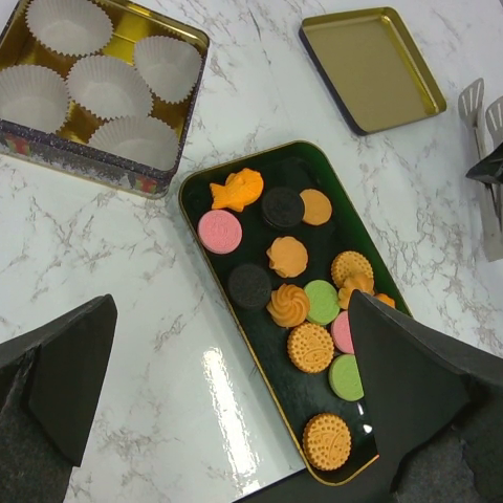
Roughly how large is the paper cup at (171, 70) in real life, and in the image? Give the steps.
Real size: about 6.4 cm
Edge pixels: (134, 59), (197, 78)
Size in pixels = sqrt((197 - 134)^2 + (78 - 59)^2) = 66 px
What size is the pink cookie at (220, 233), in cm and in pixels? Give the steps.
Real size: about 4.4 cm
Edge pixels: (220, 210), (220, 254)
Size in pixels = 254 - 210 = 44 px
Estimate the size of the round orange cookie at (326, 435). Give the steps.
Real size: about 4.8 cm
Edge pixels: (326, 413), (326, 469)
Size in pixels = 469 - 413 = 56 px
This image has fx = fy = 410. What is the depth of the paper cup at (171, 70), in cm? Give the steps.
Distance = focal length * real size / size in pixels = 410 * 6.4 / 66 = 39.8 cm
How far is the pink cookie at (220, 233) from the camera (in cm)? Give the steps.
Distance = focal length * real size / size in pixels = 410 * 4.4 / 44 = 41.0 cm
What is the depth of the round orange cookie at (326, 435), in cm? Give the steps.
Distance = focal length * real size / size in pixels = 410 * 4.8 / 56 = 35.1 cm
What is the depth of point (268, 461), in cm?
36.5
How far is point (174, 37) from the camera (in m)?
0.421
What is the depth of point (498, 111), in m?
0.598
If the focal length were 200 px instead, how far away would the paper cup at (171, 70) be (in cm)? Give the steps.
Distance = focal length * real size / size in pixels = 200 * 6.4 / 66 = 19.4 cm
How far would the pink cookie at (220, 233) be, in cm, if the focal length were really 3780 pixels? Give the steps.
Distance = focal length * real size / size in pixels = 3780 * 4.4 / 44 = 378.0 cm
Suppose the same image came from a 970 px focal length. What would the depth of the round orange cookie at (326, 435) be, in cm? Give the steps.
Distance = focal length * real size / size in pixels = 970 * 4.8 / 56 = 83.1 cm
